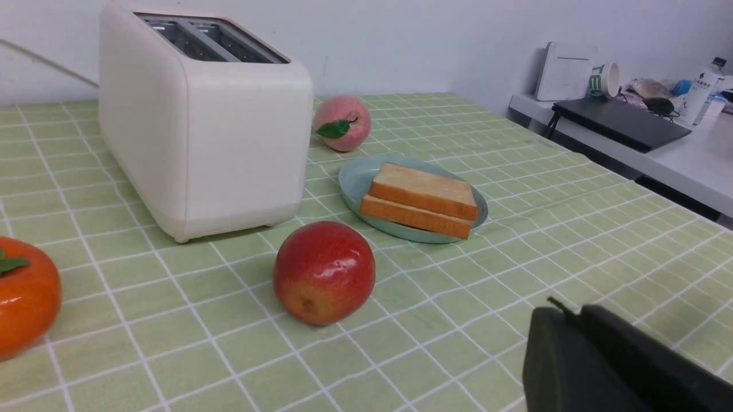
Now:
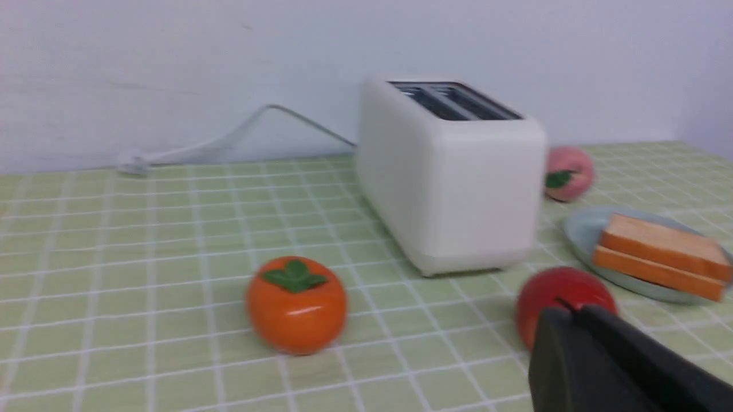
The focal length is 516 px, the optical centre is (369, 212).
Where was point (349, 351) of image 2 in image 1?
[67, 344]
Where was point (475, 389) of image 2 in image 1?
[224, 365]
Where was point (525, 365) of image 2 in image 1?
[283, 327]
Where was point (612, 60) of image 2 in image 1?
[389, 9]
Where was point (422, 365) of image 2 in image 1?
[162, 347]
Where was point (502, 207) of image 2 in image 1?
[261, 160]
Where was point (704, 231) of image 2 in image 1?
[464, 176]
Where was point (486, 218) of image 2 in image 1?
[244, 173]
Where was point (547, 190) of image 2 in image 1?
[326, 140]
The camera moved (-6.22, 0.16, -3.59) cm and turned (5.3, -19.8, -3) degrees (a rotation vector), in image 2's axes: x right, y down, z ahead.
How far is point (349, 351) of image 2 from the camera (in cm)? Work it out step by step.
In image 1: (67, 344)
Lens distortion: small
Without the rotation = (67, 344) rotated by (-5.3, 19.8, 3) degrees = (262, 366)
Shift in x = 262 − 349 = -87 px
Pixels from centre = 262 − 369 = -107 px
Depth = (focal length × move right − pixels from centre × move ahead) ÷ shift = (516 × (-6.22) − (-107) × (-3.59)) ÷ (-87) = (-3209.52 − 384.13) ÷ (-87) = -3593.65 ÷ (-87) = 41.3 cm
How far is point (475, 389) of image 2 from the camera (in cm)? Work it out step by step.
In image 1: (224, 365)
Lens distortion: small
Without the rotation = (224, 365) rotated by (-5.3, 19.8, 3) degrees = (396, 409)
Shift in x = 396 − 475 = -79 px
Pixels from centre = 396 − 369 = 27 px
Depth = (focal length × move right − pixels from centre × move ahead) ÷ shift = (516 × (-6.22) − 27 × (-3.59)) ÷ (-79) = (-3209.52 − (-96.93)) ÷ (-79) = -3112.59 ÷ (-79) = 39.4 cm
